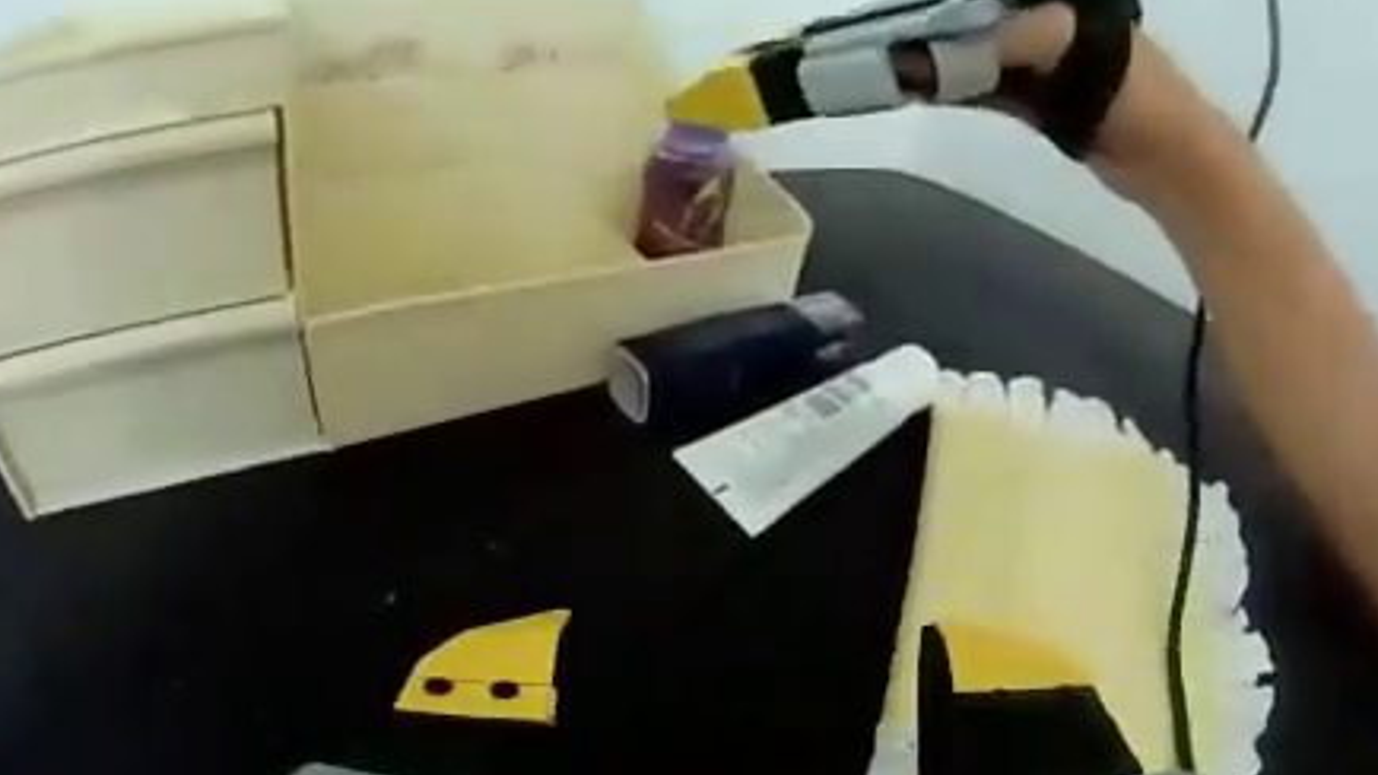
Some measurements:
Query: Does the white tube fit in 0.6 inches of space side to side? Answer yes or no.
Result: No
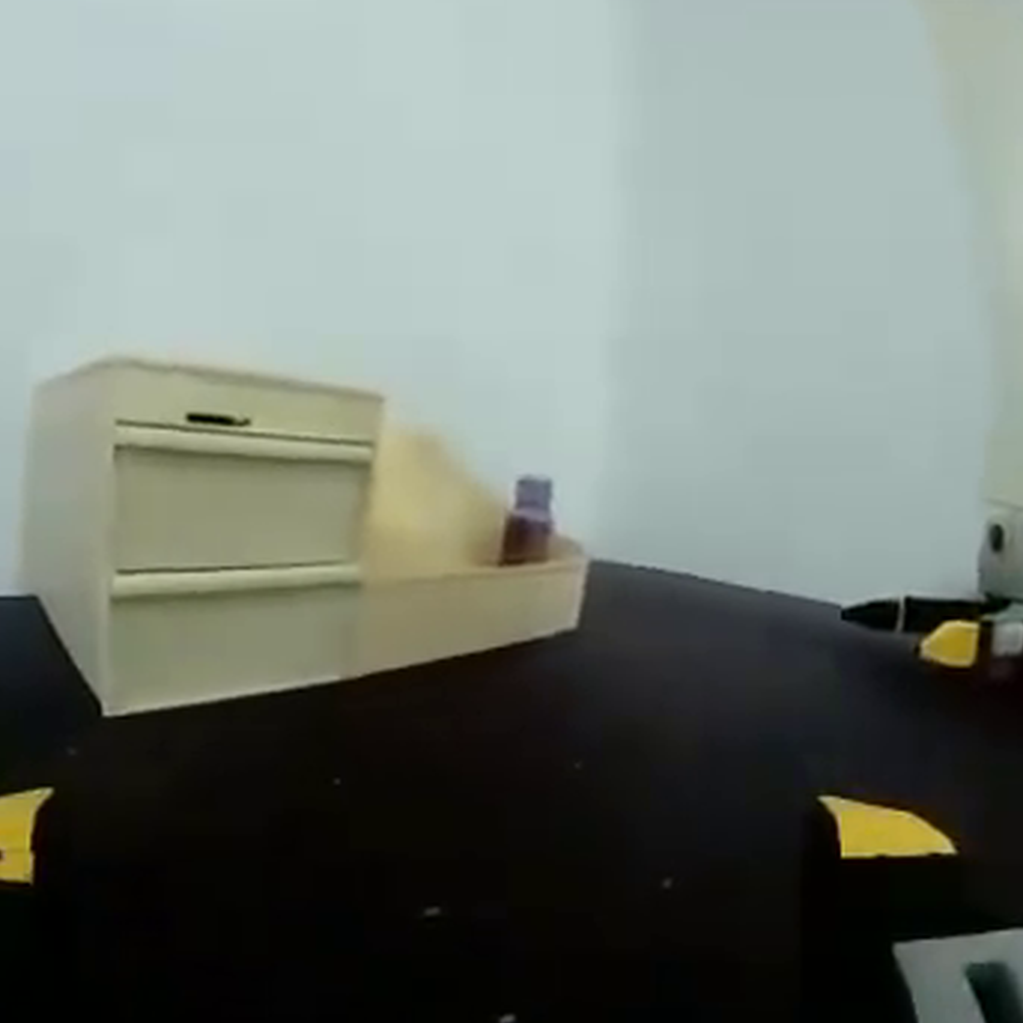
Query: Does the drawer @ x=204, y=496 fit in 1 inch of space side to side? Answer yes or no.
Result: No
